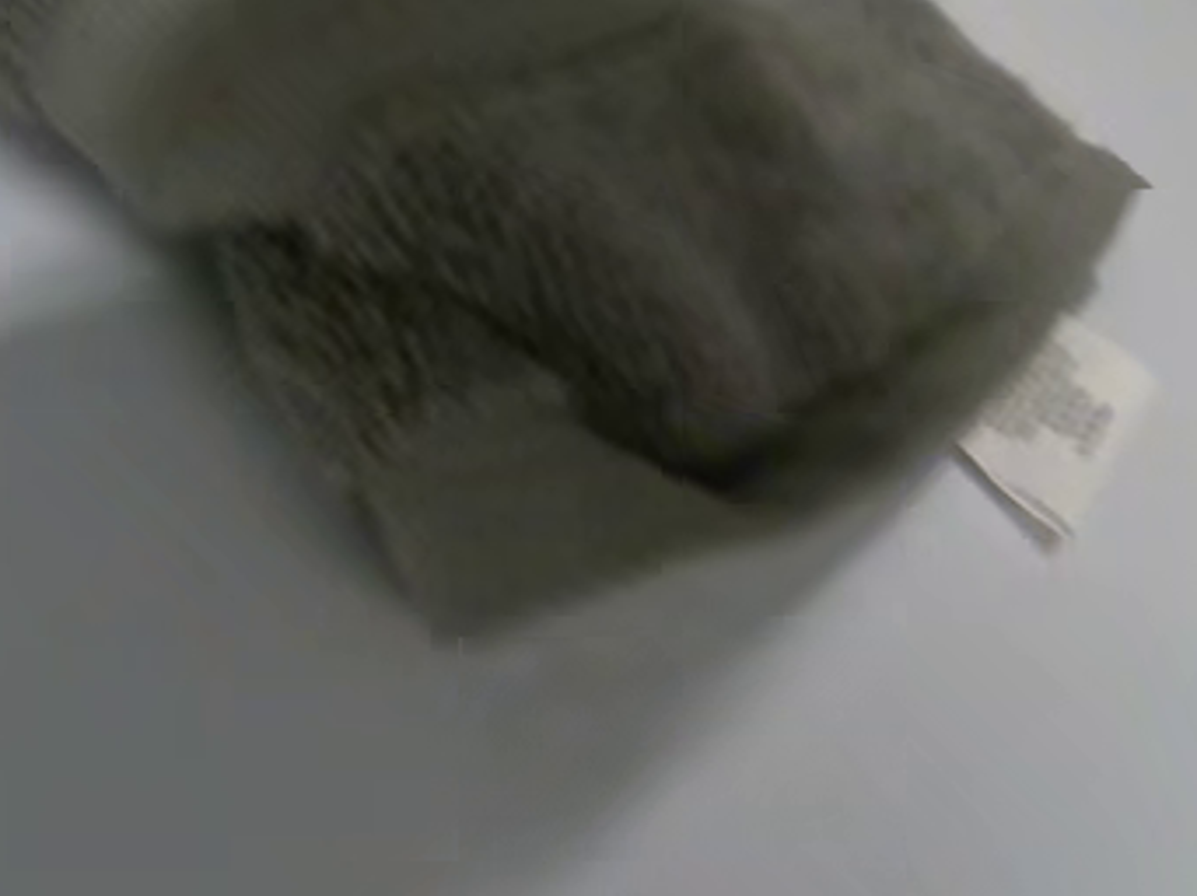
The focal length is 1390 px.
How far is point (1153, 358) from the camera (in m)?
0.351
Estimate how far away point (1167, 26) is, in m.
0.447
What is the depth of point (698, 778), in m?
0.229
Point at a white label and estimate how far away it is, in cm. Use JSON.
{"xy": [1065, 428], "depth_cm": 31.7}
